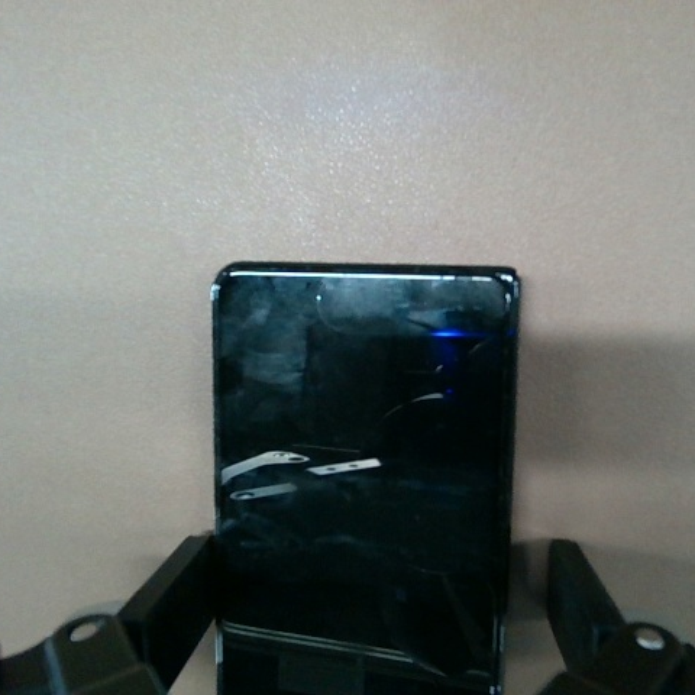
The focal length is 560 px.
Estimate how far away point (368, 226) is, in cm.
13.6
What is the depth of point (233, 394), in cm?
13.3
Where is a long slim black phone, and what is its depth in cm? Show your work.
Location: (364, 420)
Edge pixels: (215, 478), (512, 480)
Apparent span = sqrt((512 - 215)^2 + (480 - 478)^2) = 297 px
Physical span: about 7.1 cm
Depth = focal length * physical span / apparent span = 560 * 7.1 / 297 = 13.4 cm
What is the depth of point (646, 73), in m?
0.128
